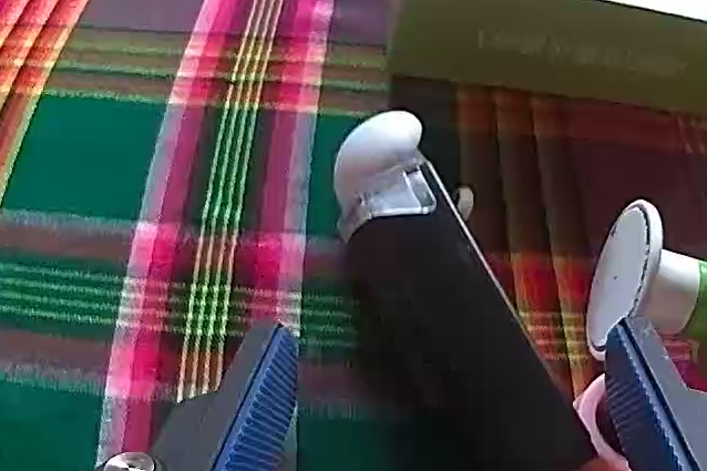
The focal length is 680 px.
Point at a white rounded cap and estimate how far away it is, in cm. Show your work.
Location: (383, 143)
Opposite edges: (333, 182), (417, 118)
Size in pixels = sqrt((417 - 333)^2 + (182 - 118)^2) = 106 px
True size ≈ 2.2 cm
Depth = focal length * true size / size in pixels = 680 * 2.2 / 106 = 14.1 cm
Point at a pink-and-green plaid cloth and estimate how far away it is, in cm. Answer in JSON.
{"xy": [8, 163], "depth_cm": 14.3}
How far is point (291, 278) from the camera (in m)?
0.142
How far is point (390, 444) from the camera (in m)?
0.124
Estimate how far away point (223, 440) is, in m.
0.081
